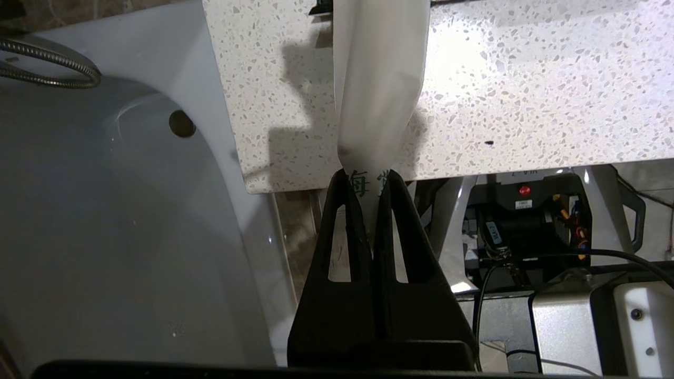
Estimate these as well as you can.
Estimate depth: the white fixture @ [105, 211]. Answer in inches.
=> 39.0 in or so.
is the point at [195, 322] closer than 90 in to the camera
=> Yes.
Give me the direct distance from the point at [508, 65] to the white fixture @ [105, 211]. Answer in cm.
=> 110.2 cm
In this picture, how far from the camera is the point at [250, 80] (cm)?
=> 28.4 cm from the camera.
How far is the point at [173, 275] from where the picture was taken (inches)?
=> Looks like 42.9 in.
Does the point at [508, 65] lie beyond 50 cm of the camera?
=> No.
